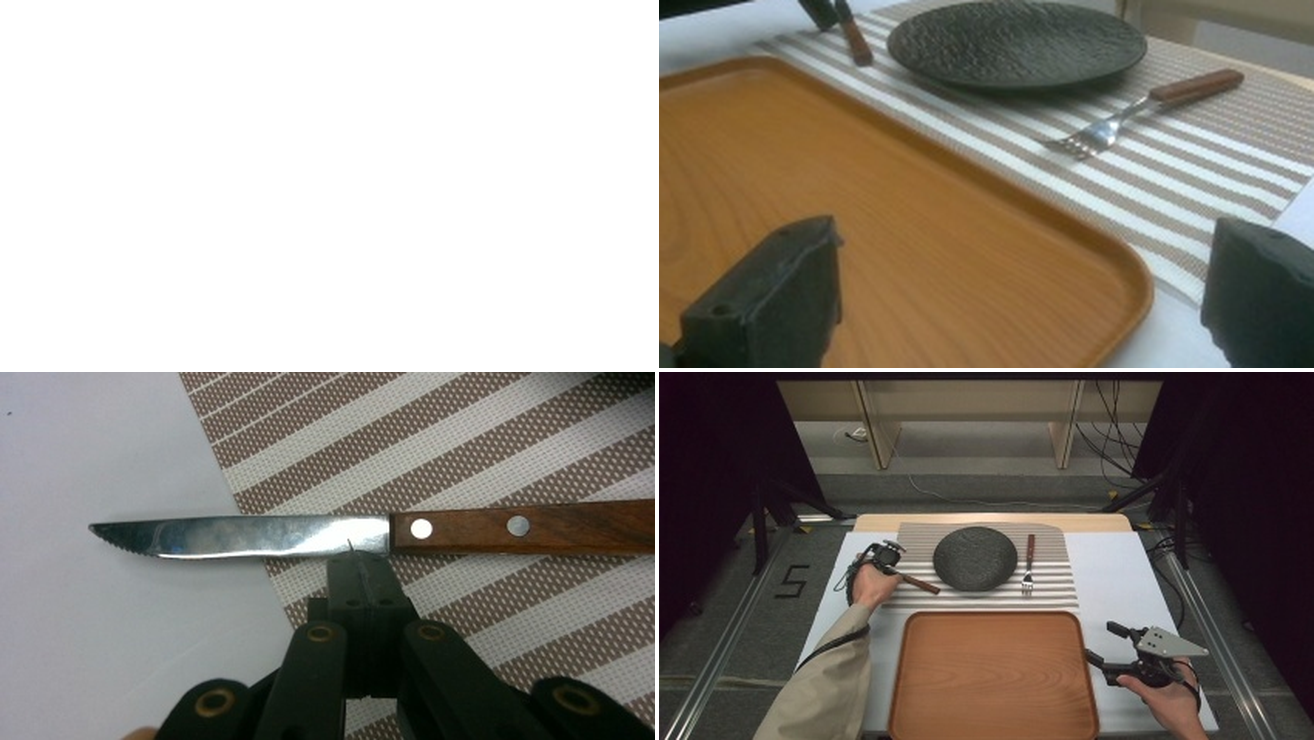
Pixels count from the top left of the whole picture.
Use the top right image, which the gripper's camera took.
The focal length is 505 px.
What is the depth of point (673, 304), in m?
0.208
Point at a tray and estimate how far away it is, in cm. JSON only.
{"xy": [923, 255], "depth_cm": 23.2}
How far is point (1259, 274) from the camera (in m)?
0.083
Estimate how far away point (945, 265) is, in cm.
22.8
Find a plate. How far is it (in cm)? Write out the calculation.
Pixel: (1018, 42)
Endpoints: (889, 38), (1146, 52)
Size in the image = sqrt((1146 - 889)^2 + (52 - 38)^2) = 257 px
Real size ≈ 20.4 cm
Depth = focal length * real size / size in the image = 505 * 20.4 / 257 = 40.1 cm
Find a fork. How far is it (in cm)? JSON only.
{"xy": [1192, 89], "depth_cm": 35.6}
